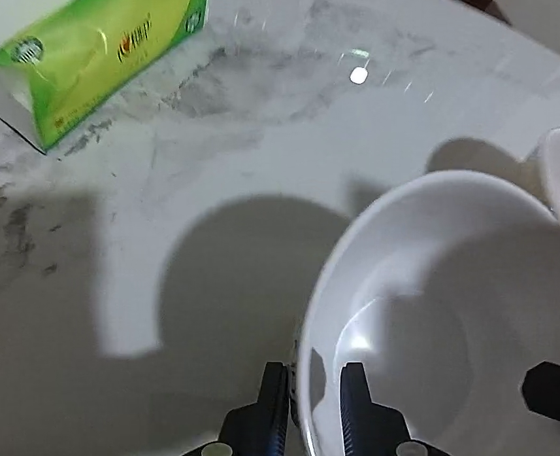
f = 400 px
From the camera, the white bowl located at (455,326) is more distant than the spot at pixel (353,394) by 5.5 cm.
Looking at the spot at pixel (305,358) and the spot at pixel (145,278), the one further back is the spot at pixel (145,278).
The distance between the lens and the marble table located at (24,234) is 16.3 cm.
